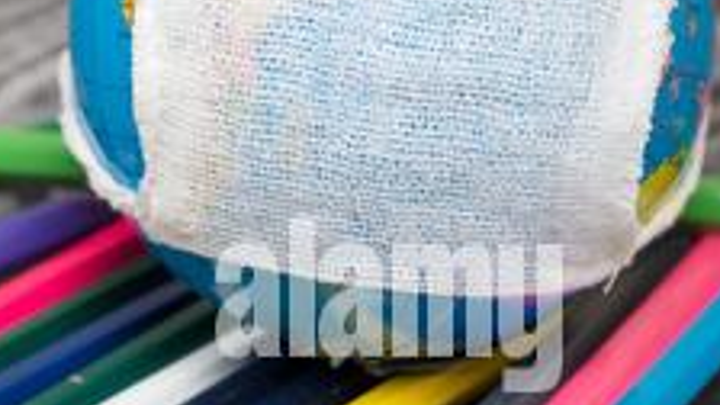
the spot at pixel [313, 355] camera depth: 54.5 cm
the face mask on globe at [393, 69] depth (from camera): 51.3 cm
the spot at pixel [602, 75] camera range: 52.0 cm
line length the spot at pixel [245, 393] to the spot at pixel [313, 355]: 1.3 cm
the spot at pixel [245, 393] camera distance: 54.9 cm
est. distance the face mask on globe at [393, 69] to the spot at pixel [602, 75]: 3.1 cm
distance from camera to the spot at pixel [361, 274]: 52.2 cm
